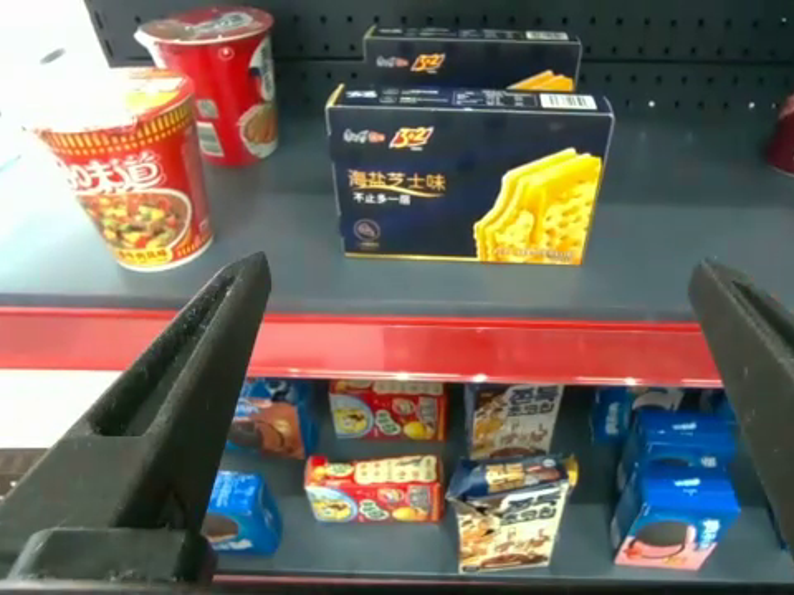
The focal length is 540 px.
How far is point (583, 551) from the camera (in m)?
0.602
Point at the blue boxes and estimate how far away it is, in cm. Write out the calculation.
Position in the image: (470, 174)
Opposite edges: (334, 169), (601, 180)
Size in pixels = sqrt((601 - 334)^2 + (180 - 169)^2) = 267 px
Real size: about 15.3 cm
Depth = focal length * real size / size in pixels = 540 * 15.3 / 267 = 30.9 cm
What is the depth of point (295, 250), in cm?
35.6
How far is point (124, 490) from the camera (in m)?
0.068
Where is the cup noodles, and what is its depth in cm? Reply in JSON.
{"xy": [123, 167], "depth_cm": 28.9}
